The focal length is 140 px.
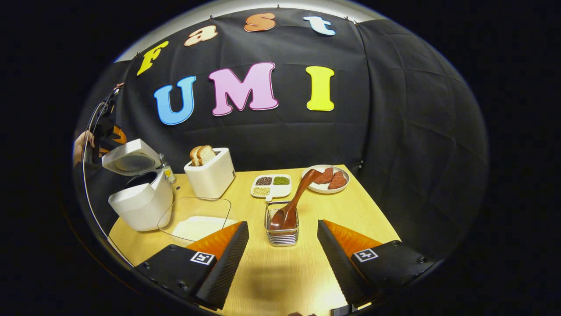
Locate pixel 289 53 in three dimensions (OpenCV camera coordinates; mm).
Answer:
(43, -669, 566)

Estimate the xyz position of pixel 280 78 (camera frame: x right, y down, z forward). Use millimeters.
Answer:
(-5, -486, 627)

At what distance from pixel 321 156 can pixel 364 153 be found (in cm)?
34.2

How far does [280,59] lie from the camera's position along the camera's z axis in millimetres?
578

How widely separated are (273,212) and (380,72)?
3.515 ft

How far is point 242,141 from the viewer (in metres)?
0.750

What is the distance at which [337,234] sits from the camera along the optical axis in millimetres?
101

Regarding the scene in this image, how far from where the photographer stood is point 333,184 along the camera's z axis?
51.3 cm

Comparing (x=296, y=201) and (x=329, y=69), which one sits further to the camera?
(x=329, y=69)

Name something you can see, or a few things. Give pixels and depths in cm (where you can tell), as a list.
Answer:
- rice cooker [140, 199]
- lid [129, 156]
- clear glass dish [195, 215]
- plate [320, 187]: 53.1 cm
- wire chopstick holder [282, 228]
- white toaster [212, 178]: 47.8 cm

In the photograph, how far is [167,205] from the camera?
0.357 meters

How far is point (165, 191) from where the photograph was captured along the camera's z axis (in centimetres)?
38.4

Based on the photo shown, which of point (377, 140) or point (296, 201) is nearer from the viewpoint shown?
point (296, 201)

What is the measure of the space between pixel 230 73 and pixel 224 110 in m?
0.235

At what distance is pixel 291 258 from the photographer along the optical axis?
0.855 feet

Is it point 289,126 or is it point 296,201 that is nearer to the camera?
point 296,201

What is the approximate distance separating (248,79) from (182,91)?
39.0cm

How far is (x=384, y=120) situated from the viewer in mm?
675
